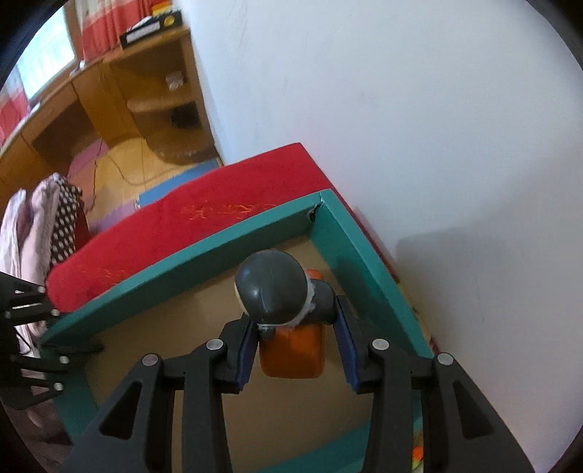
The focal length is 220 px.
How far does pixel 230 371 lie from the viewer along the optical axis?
0.217 ft

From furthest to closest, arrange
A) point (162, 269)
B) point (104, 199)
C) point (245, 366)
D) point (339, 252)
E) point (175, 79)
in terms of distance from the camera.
1. point (104, 199)
2. point (175, 79)
3. point (339, 252)
4. point (162, 269)
5. point (245, 366)

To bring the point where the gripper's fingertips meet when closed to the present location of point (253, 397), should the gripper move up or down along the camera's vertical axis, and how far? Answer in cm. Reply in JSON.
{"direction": "down", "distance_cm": 8.1}

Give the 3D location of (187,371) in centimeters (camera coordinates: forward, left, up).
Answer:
(5.9, 3.5, -4.2)

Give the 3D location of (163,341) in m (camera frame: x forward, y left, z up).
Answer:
(0.151, 0.109, -0.082)

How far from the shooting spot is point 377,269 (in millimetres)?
138

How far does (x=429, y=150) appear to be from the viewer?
0.097 metres

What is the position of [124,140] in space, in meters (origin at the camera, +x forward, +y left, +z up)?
(1.138, 1.210, 0.735)

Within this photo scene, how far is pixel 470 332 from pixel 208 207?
24.2 cm

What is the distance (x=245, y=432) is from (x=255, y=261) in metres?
0.147

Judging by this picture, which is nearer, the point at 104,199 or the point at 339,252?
the point at 339,252

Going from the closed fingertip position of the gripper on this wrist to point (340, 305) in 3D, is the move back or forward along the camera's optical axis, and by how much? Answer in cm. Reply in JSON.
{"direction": "back", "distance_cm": 2.6}

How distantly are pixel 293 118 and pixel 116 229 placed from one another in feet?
0.762

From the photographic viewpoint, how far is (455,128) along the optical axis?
0.076 m

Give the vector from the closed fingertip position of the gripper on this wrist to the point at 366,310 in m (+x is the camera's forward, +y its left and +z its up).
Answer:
(0.027, -0.054, -0.013)

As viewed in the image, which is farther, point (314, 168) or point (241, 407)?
point (314, 168)

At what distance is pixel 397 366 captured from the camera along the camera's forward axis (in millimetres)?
62

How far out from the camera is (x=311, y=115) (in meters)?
0.182

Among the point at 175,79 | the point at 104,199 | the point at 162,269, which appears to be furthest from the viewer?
the point at 104,199

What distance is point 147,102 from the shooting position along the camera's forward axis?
741mm

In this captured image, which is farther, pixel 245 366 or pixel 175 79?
pixel 175 79

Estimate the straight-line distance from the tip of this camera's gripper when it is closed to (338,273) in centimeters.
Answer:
5.6

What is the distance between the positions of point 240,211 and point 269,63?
0.180 metres

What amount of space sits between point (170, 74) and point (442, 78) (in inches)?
47.39

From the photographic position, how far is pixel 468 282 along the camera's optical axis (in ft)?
0.334

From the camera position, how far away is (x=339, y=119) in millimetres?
153

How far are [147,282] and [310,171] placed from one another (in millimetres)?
179
